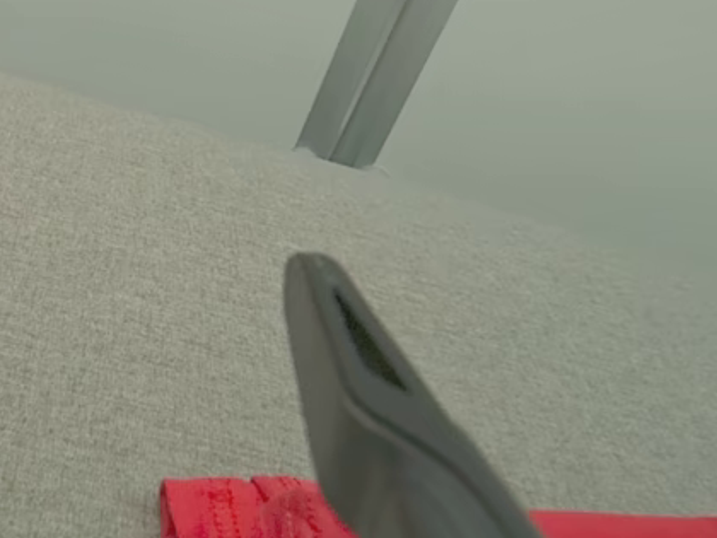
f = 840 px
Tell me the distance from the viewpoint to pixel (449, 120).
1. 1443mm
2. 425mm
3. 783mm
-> 3
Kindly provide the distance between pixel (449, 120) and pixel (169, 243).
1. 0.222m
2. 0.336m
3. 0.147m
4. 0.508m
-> 4
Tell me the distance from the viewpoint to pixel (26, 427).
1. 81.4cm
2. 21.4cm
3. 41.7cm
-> 2
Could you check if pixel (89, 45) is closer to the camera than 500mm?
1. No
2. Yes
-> 1
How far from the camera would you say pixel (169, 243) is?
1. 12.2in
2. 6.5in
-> 1
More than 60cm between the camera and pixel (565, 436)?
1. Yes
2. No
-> 2
